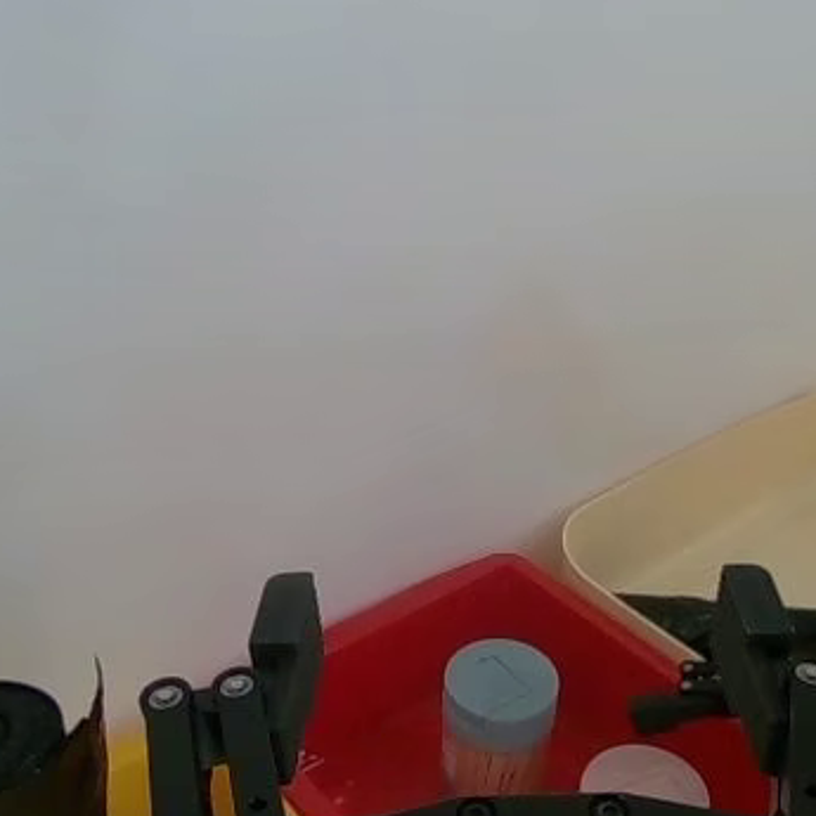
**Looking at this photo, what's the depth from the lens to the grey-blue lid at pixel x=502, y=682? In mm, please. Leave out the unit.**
414

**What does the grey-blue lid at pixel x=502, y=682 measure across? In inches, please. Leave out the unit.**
1.9

